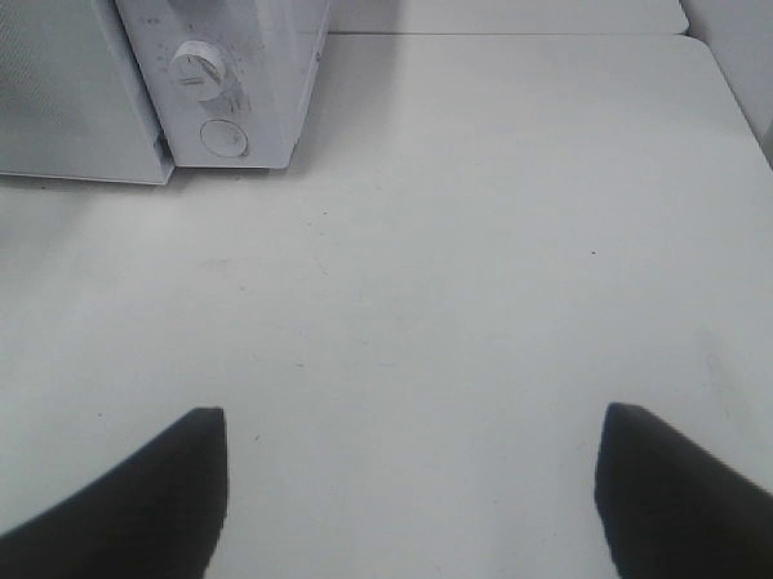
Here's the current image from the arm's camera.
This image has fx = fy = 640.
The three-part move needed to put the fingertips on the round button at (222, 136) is 0.138m left, 0.001m up and 0.410m forward.
